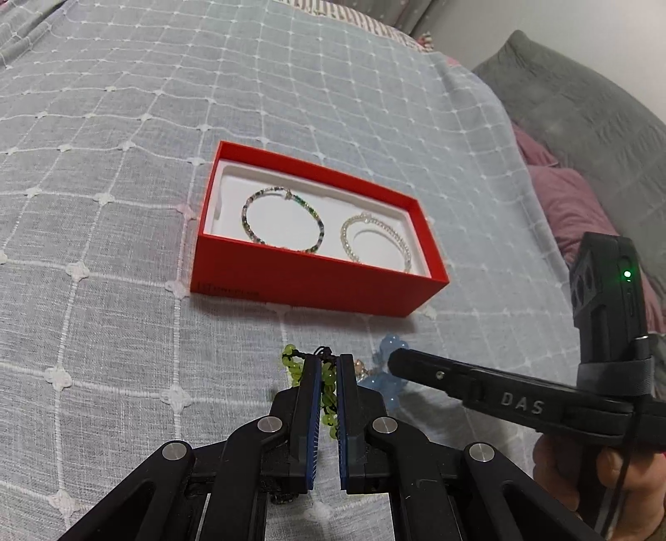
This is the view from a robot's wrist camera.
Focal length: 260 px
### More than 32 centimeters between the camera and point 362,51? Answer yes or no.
yes

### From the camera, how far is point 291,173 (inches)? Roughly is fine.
9

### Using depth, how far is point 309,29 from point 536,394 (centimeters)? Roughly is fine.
83

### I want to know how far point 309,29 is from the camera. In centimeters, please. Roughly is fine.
57

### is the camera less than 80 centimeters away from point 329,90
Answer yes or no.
yes

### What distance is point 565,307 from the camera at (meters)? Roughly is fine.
0.45

